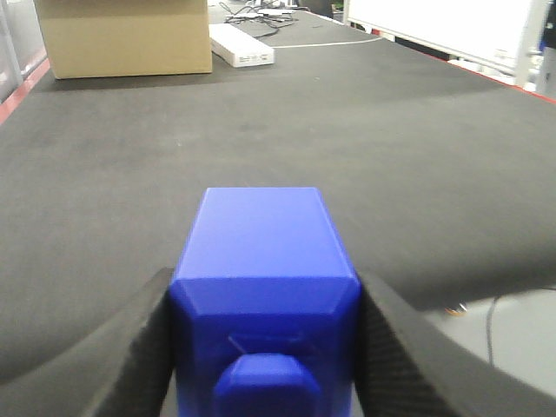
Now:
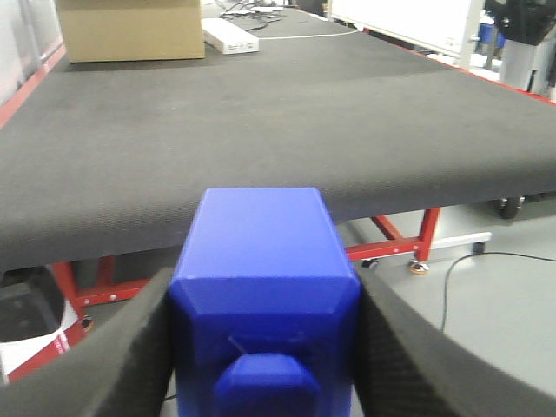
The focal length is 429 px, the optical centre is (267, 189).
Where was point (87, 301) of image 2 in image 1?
hidden
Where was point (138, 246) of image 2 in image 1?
hidden
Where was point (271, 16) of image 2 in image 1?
[282, 20]
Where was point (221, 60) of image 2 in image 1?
[232, 75]
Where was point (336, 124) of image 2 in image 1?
[388, 169]
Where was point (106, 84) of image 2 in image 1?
[96, 109]
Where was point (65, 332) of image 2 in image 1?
out of view
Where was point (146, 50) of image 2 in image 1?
[144, 64]
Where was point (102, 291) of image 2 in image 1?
hidden
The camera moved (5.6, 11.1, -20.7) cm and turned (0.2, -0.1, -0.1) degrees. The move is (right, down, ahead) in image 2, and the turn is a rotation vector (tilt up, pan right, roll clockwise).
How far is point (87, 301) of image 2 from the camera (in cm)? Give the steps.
Match in image 1: hidden, so can't triangulate
Depth ≈ 143.6 cm
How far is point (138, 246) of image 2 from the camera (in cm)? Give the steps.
Match in image 1: hidden, so can't triangulate
Depth ≈ 66.9 cm
